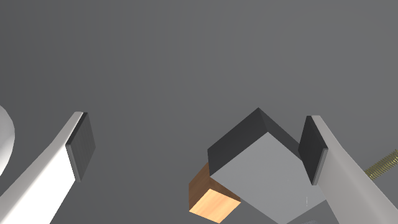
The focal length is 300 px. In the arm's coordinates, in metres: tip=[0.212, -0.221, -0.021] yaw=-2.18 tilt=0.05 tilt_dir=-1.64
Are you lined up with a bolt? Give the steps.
Bolt: pixel (382, 165)
Where the gripper would land: (195, 111)
Offset right in the image ≈ 0.114 m
Offset up in the image ≈ -0.035 m
Image right, in the arm's axes = (cos(yaw), sin(yaw)) = (cos(-2.18), sin(-2.18)) = (-0.572, -0.820)
Image up, in the arm's axes = (-sin(yaw), cos(yaw)) = (0.820, -0.572)
Move = offset right · image right + offset up · image up = 0.114 · (-0.572, -0.820) + (-0.035) · (0.820, -0.572) = (-0.094, -0.073) m
New position = tip + move = (0.212, -0.221) + (-0.094, -0.073) = (0.118, -0.294) m
Distance to move = √((-0.094)² + (-0.073)²) = 0.119 m
Lined up (within 0.02 m)? 0.119 ≥ 0.02, so no
